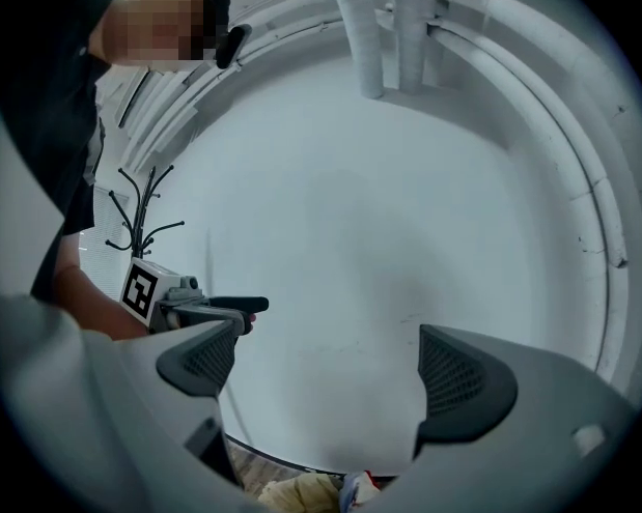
1. Guess how far the spot at pixel (269, 370) is from the lens.
(A) 27.5 cm
(B) 57.6 cm
B
2. Which is closer to where the photo was taken from, the spot at pixel (365, 308) or the spot at pixel (202, 246)?
(A) the spot at pixel (365, 308)
(B) the spot at pixel (202, 246)
A
3. Range to the spot at pixel (445, 126)?
(A) 43.3 cm
(B) 77.6 cm
A
4. How far off is the spot at pixel (381, 131) from whoever took this picture?
(A) 52.3 cm
(B) 18.4 cm
(C) 31.0 cm
A
